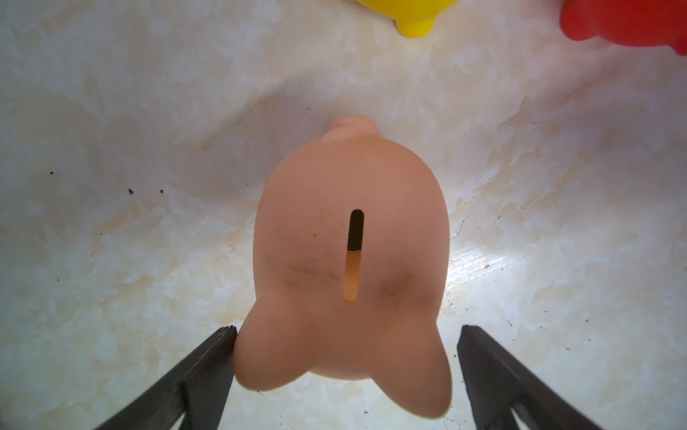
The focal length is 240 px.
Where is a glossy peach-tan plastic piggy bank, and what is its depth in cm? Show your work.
Position in the image: (316, 208)
Opposite edges: (253, 244), (446, 275)
Size in the image = √((446 - 253)² + (275 - 244)²) = 195 px
Actual size ≈ 7.9 cm
Depth = focal length · actual size / size in the image = 240 · 7.9 / 195 = 9.7 cm
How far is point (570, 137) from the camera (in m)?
0.177
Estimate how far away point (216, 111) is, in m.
0.183
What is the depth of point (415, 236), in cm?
9.2
